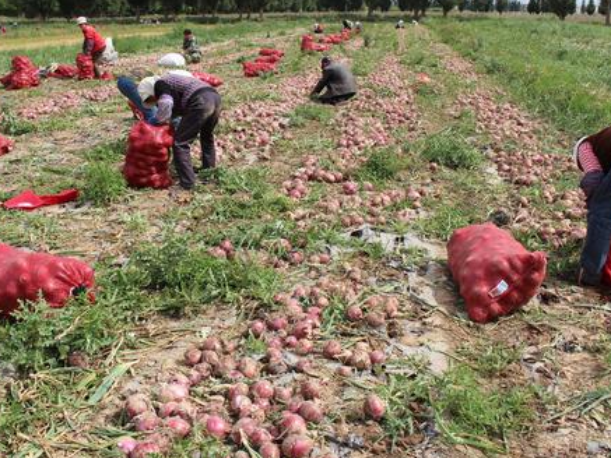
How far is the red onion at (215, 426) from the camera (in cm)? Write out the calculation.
Edges: (204, 426), (230, 426)
Actual span ≈ 13.0 cm
Apparent span = 230 − 204 = 26 px
Focal length ≈ 550 px
Distance = focal length × actual span ÷ apparent span = 550 × 13.0 ÷ 26 = 275.0 cm
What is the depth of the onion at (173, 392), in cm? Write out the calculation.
Edges: (158, 393), (188, 390)
Actual span ≈ 15.9 cm
Apparent span = √((188 − 158)² + (393 − 390)²) = 30 px
Distance = focal length × actual span ÷ apparent span = 550 × 15.9 ÷ 30 = 291.5 cm
